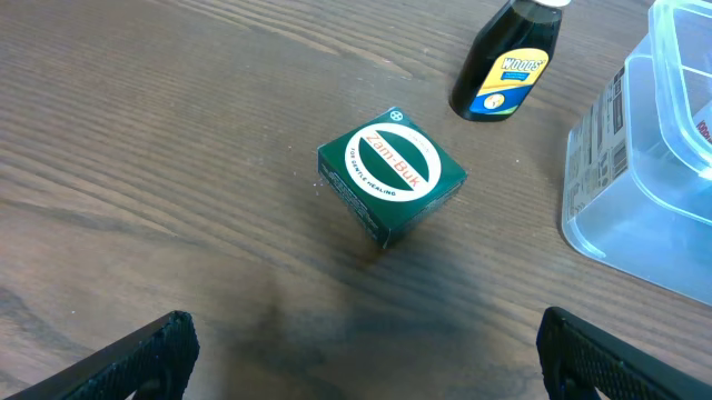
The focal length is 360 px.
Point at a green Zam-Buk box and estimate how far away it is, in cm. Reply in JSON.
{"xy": [386, 168], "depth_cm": 20.6}
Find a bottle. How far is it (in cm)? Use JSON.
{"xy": [510, 56], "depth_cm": 22.2}
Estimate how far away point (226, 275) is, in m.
0.190
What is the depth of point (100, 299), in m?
0.177
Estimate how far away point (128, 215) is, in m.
0.200
